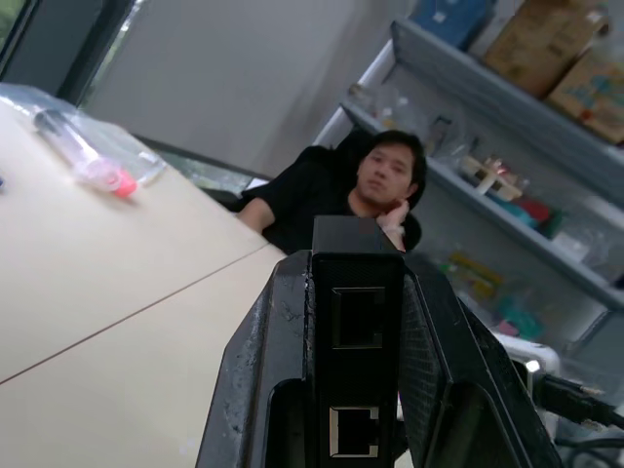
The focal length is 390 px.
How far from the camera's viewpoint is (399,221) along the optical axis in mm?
1057

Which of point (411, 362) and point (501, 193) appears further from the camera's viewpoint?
point (501, 193)

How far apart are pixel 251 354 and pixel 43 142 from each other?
53.7cm

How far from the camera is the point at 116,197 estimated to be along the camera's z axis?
1.581 feet

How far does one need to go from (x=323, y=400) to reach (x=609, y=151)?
1660 millimetres

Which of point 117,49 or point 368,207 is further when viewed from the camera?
point 368,207

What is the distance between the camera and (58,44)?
69.3cm

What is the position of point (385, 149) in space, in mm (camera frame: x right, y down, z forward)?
(216, -252, 1124)

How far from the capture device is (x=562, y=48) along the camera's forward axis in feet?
4.358

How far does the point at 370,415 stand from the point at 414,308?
3.1cm

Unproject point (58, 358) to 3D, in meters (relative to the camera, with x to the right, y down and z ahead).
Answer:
(-0.160, 0.077, 0.239)

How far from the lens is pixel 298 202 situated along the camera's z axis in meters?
1.036

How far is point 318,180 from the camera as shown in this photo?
1078mm

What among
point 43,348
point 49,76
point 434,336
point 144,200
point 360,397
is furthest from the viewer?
point 49,76

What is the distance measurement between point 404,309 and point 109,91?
35.65 inches

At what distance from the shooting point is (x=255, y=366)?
0.205 feet

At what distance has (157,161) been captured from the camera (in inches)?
25.88
